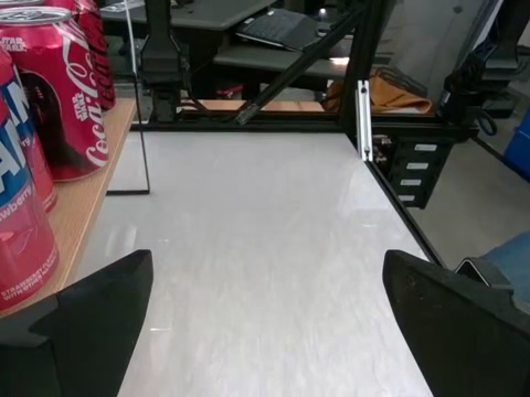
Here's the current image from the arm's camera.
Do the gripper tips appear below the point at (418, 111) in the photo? yes
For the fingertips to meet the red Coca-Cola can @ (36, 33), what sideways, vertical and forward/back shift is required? 133mm to the left, 79mm up, 147mm forward
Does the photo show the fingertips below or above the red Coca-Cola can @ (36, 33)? below
